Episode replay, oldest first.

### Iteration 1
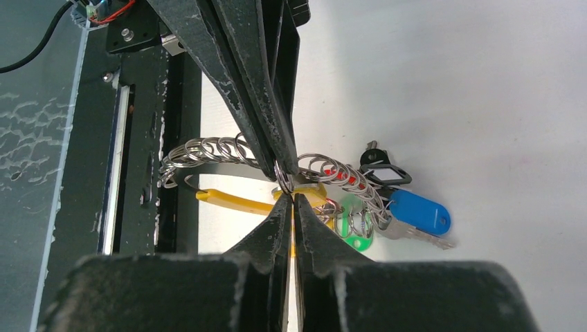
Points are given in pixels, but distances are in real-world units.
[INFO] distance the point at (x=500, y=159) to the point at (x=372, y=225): 10.7cm.
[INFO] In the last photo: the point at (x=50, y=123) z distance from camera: 33.8cm.
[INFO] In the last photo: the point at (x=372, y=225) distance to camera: 20.3cm.

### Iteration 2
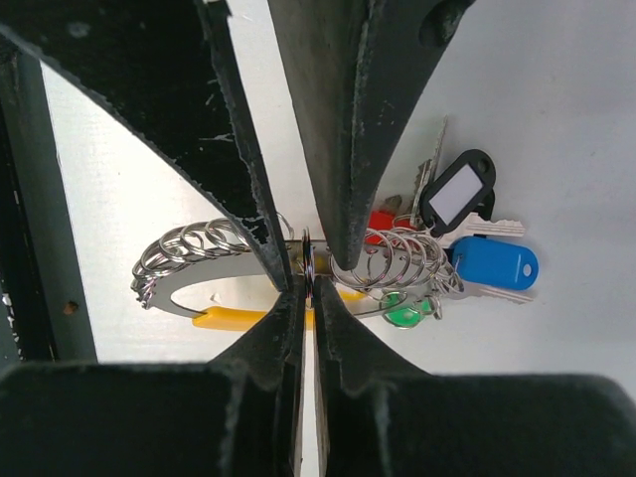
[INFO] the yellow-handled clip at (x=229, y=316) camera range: 21.5cm.
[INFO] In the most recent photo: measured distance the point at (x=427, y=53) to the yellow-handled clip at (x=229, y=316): 17.4cm.

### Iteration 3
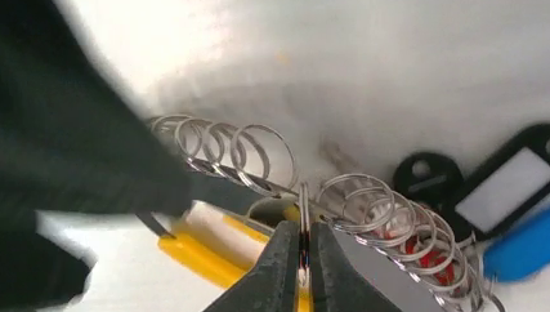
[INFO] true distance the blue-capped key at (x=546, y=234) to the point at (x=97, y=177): 15.5cm.
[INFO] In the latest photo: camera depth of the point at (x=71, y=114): 7.7cm.

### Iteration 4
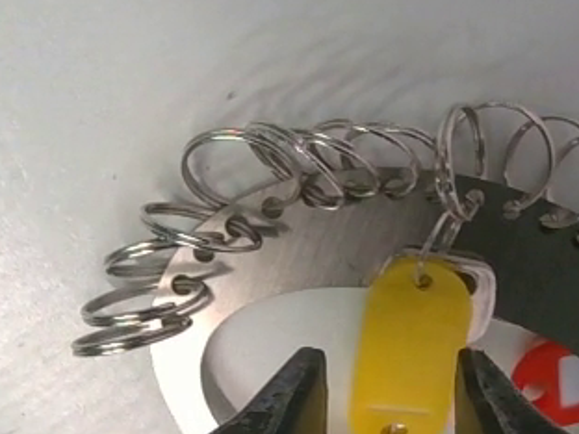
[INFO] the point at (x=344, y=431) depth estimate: 17.5cm.
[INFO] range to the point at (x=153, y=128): 15.5cm.
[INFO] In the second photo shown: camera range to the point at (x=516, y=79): 19.4cm.
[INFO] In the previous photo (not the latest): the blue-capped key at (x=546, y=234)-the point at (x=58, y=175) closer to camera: The point at (x=58, y=175).
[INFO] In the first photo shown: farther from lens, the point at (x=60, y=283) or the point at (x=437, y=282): The point at (x=60, y=283).
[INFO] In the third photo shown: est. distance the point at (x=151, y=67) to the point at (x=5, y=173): 11.3cm.
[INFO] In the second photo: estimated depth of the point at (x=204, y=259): 14.3cm.
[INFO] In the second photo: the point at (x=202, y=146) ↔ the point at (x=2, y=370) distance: 25.0cm.
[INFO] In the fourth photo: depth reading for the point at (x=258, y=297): 16.5cm.
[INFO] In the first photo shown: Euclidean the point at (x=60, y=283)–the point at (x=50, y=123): 18.3cm.
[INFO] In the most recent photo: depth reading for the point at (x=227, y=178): 15.9cm.
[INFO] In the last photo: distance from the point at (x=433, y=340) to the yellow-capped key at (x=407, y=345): 0.5cm.
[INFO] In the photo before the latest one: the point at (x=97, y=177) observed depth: 7.7cm.
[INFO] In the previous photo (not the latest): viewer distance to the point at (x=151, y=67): 17.4cm.
